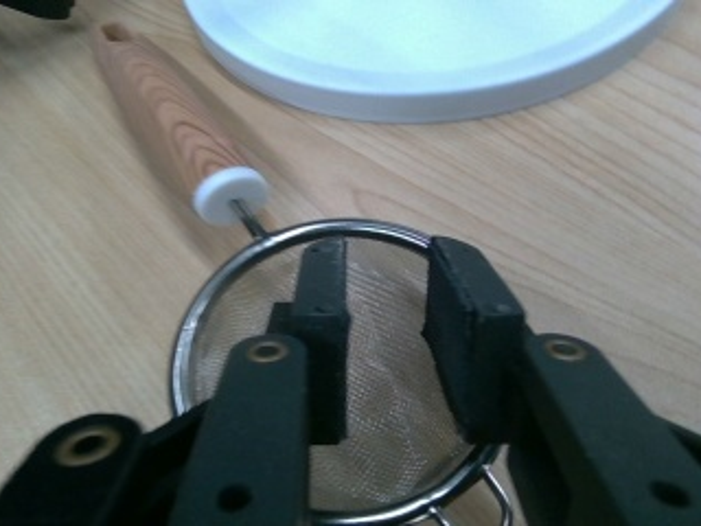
Where along the depth axis is the spot at pixel (647, 62), counting from the camera?
154mm.
Where along the depth axis is the spot at pixel (318, 244), counting from the camera?
102mm.
Where along the depth axis is the spot at pixel (491, 136), counting from the camera?
149mm.
Where along the depth axis is the spot at pixel (548, 158), counting from the camera?
142mm.
Where along the depth axis is the spot at pixel (450, 323), counting from the camera?
86mm.
Where along the depth axis is the spot at pixel (614, 338), counting from the camera?
115mm.
distance the spot at pixel (647, 62) and the spot at pixel (491, 136)
60mm.
